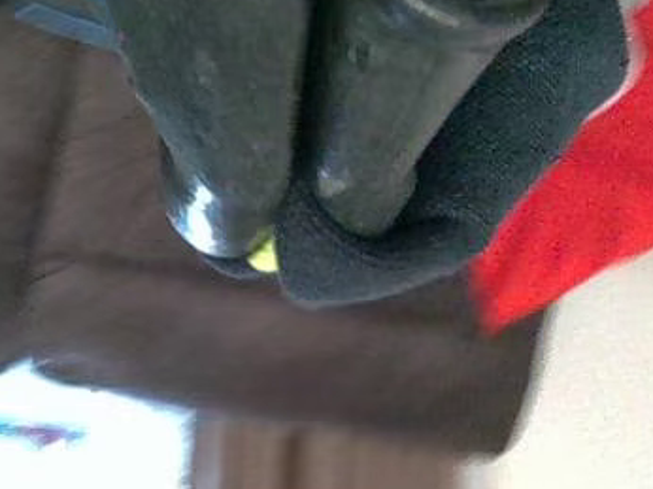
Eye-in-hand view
how far away is point (23, 244) from the camera in this shot
A: 0.242 m
B: 0.121 m
C: 0.486 m
D: 0.975 m
Answer:
D
How far back from the lens is point (576, 244)?
A: 0.277 m
B: 0.531 m
C: 1.018 m
Answer:
C
the depth at point (570, 255)?
A: 1.029 m
B: 2.064 m
Answer:
A
Which of the two, point (338, 146) or point (652, 108), is further from the camera?
A: point (338, 146)
B: point (652, 108)
Answer:
B
Give me the depth of point (116, 384).
A: 0.497 m
B: 1.059 m
Answer:
B
Point (33, 323): more than 2 m from the lens or not?
A: No
B: Yes
Answer:
A
